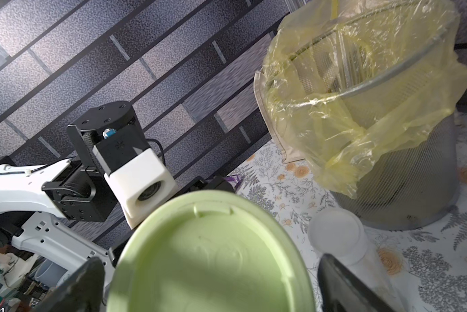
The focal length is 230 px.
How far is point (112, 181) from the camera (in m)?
0.139
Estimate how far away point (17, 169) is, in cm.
33.6
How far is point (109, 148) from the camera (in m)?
0.149
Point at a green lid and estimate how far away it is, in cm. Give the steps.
Position in the image: (230, 268)
Edges: (117, 265), (304, 265)
Size in pixels = 304 − 117 = 187 px
Physical size ≈ 7.5 cm
Distance = focal length × physical size ÷ size in pixels = 230 × 7.5 ÷ 187 = 9.2 cm
